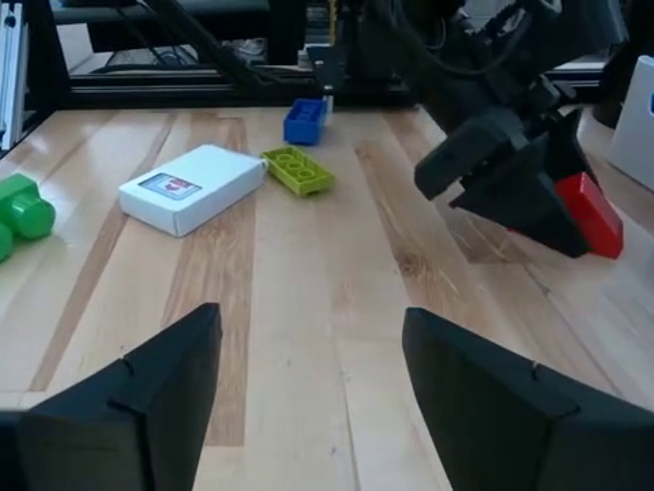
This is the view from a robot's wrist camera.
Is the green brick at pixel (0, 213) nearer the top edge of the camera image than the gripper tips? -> Yes.
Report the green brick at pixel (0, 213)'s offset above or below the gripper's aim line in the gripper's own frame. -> Go 2 centimeters down.
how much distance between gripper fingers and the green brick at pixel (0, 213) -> About 25 centimeters straight-line.
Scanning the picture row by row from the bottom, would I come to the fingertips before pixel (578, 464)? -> No.
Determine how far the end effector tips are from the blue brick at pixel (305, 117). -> About 33 centimeters.
